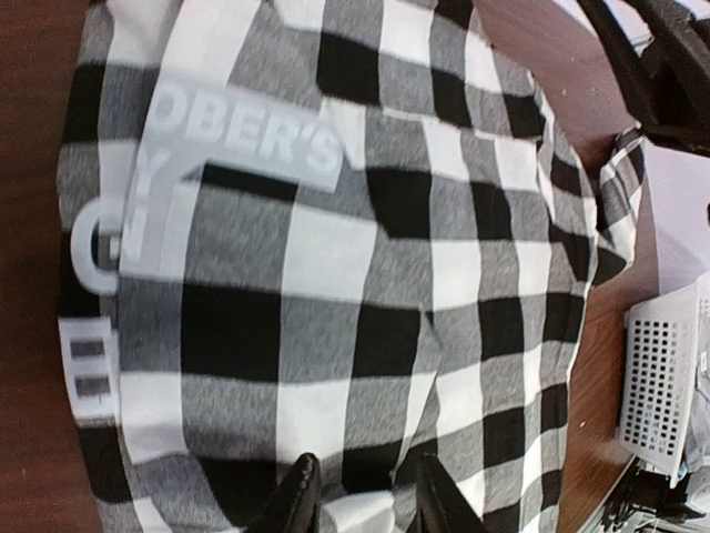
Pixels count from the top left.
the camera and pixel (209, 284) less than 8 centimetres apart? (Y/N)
N
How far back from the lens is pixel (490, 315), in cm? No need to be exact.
23
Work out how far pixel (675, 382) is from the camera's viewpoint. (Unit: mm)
320
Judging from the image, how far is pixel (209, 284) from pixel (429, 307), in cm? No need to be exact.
12
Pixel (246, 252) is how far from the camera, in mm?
136
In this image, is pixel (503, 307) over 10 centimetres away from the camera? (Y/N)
Y
